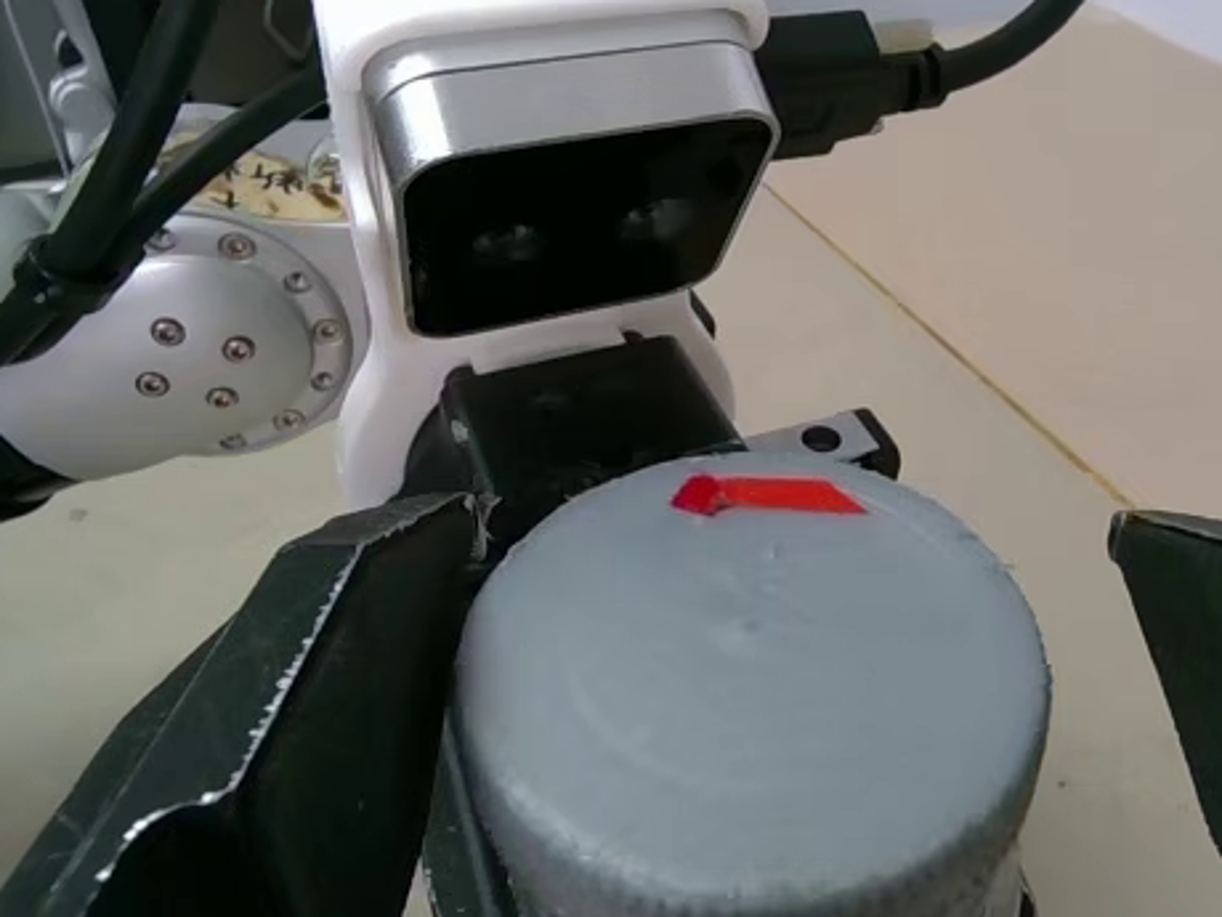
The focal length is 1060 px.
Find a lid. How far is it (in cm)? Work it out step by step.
Pixel: (753, 700)
Edges: (461, 660), (1040, 761)
Apparent size = √((1040 − 461)² + (761 − 660)²) = 588 px
True size ≈ 4.6 cm
Depth = focal length × true size / apparent size = 1060 × 4.6 / 588 = 8.3 cm
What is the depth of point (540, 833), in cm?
7.4
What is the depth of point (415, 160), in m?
0.11
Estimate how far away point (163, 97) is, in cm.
11.9
